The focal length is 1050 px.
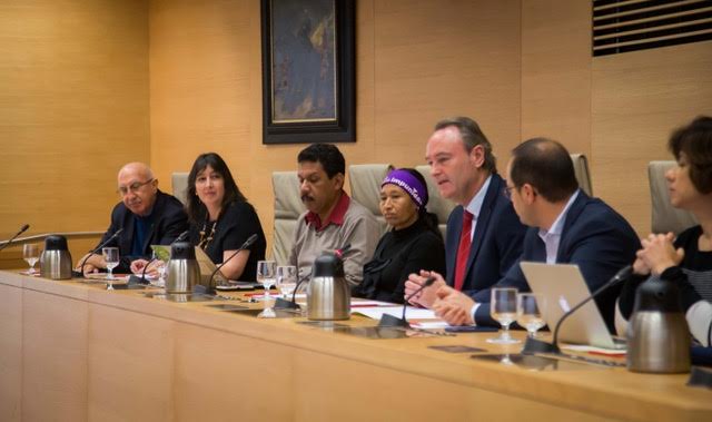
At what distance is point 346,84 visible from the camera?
6684 mm

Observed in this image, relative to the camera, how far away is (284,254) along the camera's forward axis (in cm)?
589

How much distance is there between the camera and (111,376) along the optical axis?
3891 mm

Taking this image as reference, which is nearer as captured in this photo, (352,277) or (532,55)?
(352,277)

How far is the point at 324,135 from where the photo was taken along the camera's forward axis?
22.3ft

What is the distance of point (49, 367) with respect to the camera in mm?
4371

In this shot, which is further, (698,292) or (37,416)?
(37,416)

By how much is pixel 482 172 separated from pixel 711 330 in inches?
59.6

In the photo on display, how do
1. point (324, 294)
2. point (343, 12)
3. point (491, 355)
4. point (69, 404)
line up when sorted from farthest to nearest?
1. point (343, 12)
2. point (69, 404)
3. point (324, 294)
4. point (491, 355)

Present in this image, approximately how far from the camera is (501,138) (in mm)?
5754

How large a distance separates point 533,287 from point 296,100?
455cm

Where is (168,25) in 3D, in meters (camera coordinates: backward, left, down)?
(-8.22, 1.47, -1.45)

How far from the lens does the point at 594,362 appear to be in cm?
225

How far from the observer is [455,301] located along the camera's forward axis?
303cm

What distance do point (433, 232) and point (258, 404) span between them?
1786 millimetres

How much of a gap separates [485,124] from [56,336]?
2673mm

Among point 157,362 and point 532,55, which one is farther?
point 532,55

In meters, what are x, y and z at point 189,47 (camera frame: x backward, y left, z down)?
(-8.00, 1.27, -1.24)

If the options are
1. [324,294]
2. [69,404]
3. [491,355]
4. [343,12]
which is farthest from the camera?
[343,12]

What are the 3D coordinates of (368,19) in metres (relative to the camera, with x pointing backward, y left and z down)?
(-6.59, -0.08, -1.20)

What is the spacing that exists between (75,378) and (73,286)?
37 centimetres

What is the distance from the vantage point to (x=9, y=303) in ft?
15.8

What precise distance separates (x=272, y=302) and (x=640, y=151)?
216 centimetres
